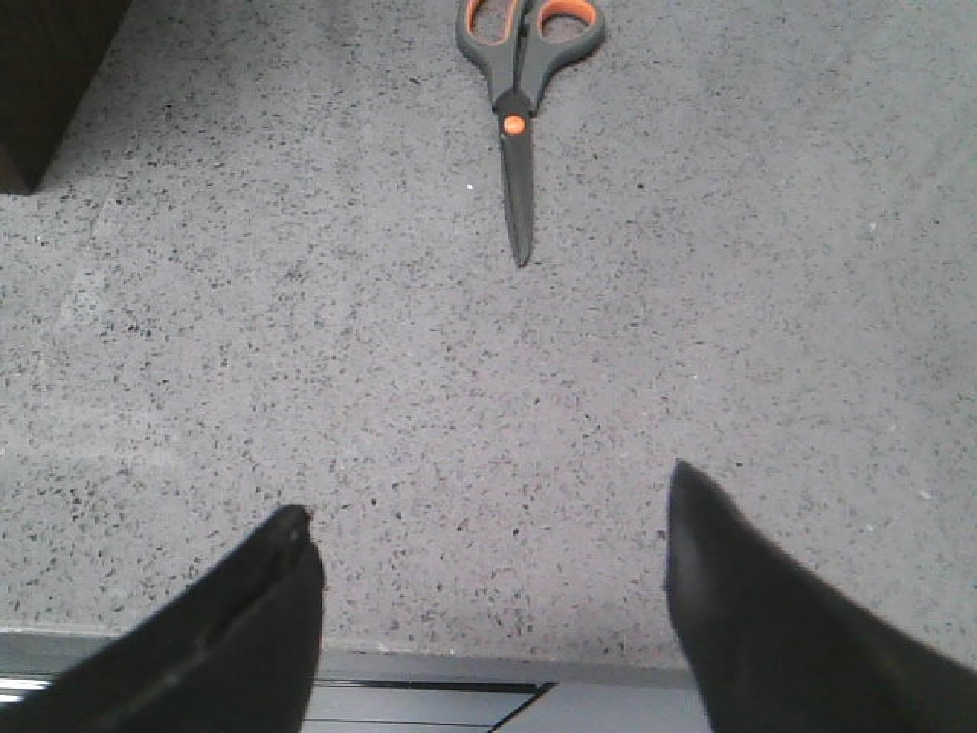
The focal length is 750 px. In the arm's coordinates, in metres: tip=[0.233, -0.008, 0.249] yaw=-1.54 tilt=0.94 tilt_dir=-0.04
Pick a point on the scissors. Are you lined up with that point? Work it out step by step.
Scissors: pixel (516, 61)
Going straight down, the gripper lands at: (458, 704)
Offset right in the image: about 0.027 m
Offset up in the image: about 0.302 m
Image right, in the arm's axes = (cos(yaw), sin(yaw)) = (cos(-1.54), sin(-1.54)) = (0.031, -1.000)
Image up, in the arm's axes = (-sin(yaw), cos(yaw)) = (1.000, 0.031)
Move = offset right * image right + offset up * image up = 0.027 * (0.031, -1.000) + 0.302 * (1.000, 0.031) = (0.303, -0.018) m
Goal = tip + move = (0.233, -0.008) + (0.303, -0.018) = (0.536, -0.026) m
Length of the move = sqrt(0.303^2 + (-0.018)^2) = 0.304 m
Lined up (within 0.02 m)? 0.304 >= 0.02, so no
